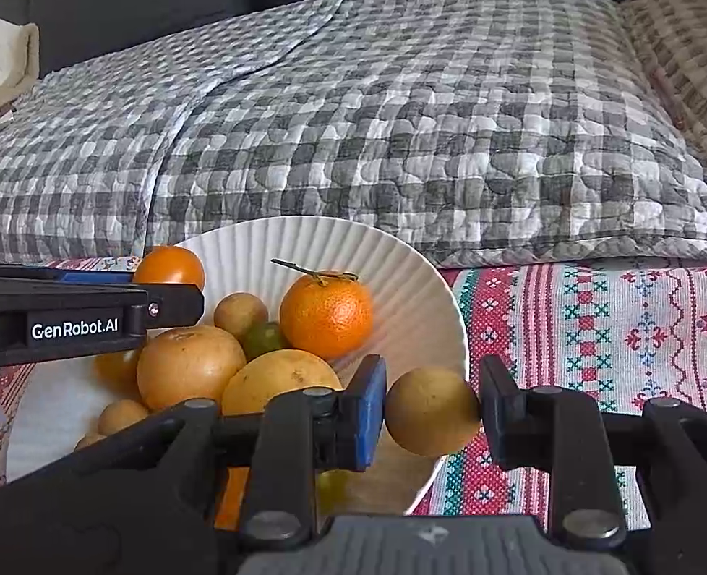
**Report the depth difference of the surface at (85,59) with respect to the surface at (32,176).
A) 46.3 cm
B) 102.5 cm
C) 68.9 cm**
A

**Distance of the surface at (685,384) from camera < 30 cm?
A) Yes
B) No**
A

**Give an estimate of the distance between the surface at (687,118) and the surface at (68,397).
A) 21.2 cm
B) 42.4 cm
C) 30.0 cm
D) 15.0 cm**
B

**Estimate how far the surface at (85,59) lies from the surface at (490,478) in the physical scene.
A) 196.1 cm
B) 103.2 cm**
B

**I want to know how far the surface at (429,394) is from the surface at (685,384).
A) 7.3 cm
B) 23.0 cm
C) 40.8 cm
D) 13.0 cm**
D

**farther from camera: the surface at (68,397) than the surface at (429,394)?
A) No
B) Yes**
B

